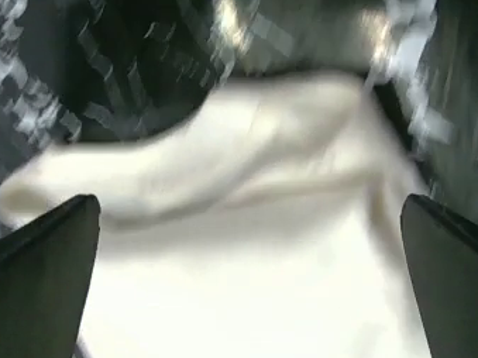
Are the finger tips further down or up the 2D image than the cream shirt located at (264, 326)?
up
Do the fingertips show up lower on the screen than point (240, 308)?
no
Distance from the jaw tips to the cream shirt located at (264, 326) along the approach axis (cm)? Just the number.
1.2
